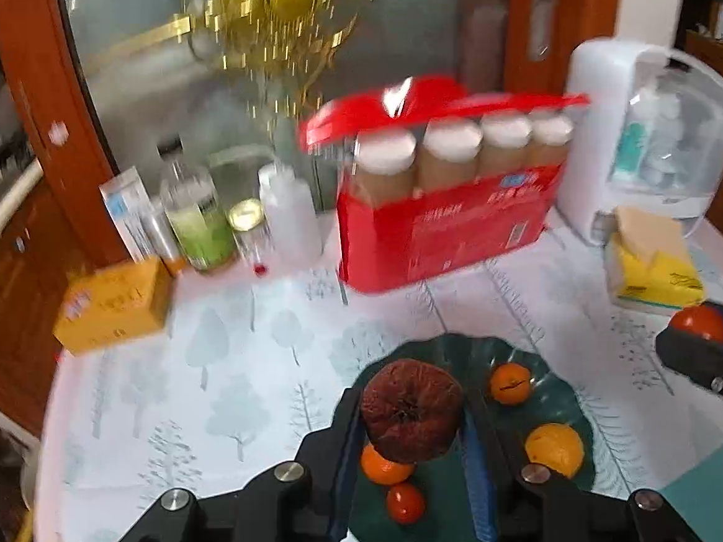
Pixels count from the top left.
Flicking between left and right images of a stereo camera here, which would appear to jump more: the dark red wrinkled fruit near 413,404 or the white appliance near 657,132? Answer in JSON.
Answer:
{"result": "the dark red wrinkled fruit"}
Consider two claims. First: the white appliance near 657,132 is farther from the lens than the dark red wrinkled fruit near 413,404. Second: the dark red wrinkled fruit near 413,404 is farther from the lens than the white appliance near 657,132. Which one is wrong, the second claim or the first claim? Answer in JSON.
Answer:
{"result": "the second claim"}
If a scanner bar swept this photo starting at its right side, which would it pass over later, the white appliance near 657,132 or the dark red wrinkled fruit near 413,404? Answer in JSON.
Answer:
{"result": "the dark red wrinkled fruit"}
